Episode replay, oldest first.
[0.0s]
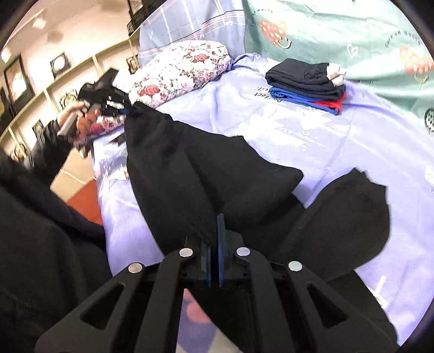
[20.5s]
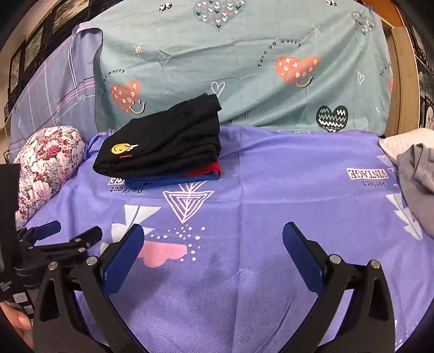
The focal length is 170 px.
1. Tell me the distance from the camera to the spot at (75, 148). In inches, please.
18.3 in
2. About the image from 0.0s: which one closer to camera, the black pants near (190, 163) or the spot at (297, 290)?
the spot at (297, 290)
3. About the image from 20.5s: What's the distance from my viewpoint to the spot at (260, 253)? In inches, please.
8.2 in
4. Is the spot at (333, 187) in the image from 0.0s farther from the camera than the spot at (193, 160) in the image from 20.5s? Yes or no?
no
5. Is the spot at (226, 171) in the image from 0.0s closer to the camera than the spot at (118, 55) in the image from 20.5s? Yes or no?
yes
